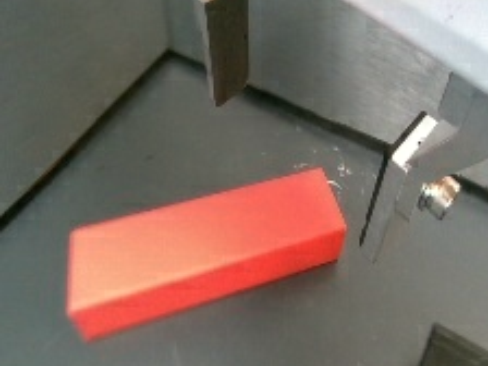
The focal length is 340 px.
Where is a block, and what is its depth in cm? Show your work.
Pixel: (144, 266)
Edges: (69, 289), (337, 203)
Size in the image = √((337 - 69)² + (289 - 203)²) = 281 px
Real size ≈ 15.0 cm
Depth = focal length · real size / size in the image = 340 · 15.0 / 281 = 18.1 cm
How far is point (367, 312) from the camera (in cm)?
20.2
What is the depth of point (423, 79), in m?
0.25
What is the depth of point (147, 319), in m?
0.19
